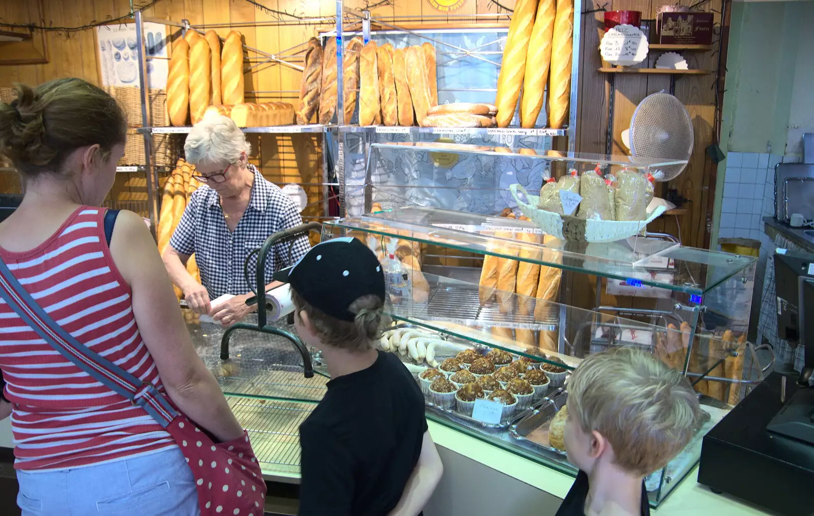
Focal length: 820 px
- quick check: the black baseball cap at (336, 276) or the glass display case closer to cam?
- the black baseball cap
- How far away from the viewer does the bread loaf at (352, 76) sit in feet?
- 13.1 feet
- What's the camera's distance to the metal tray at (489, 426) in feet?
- 7.2 feet
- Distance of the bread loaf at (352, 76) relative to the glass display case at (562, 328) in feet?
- 7.2 feet
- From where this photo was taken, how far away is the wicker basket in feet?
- 6.9 feet
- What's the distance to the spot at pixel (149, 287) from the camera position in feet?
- 5.6 feet
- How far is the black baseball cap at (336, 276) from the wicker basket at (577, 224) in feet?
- 2.3 feet
